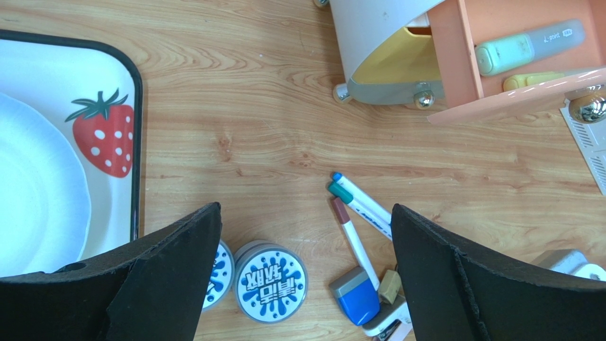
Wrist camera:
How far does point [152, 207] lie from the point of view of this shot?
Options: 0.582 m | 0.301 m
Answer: 0.301 m
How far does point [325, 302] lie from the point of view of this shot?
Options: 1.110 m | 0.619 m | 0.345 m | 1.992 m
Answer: 0.345 m
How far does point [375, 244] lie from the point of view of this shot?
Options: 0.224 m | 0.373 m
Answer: 0.373 m
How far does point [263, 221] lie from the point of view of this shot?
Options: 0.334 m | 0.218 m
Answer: 0.334 m
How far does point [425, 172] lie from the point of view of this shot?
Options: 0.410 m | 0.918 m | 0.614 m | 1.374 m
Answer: 0.410 m
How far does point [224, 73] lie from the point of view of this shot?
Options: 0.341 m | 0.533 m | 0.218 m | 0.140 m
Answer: 0.341 m
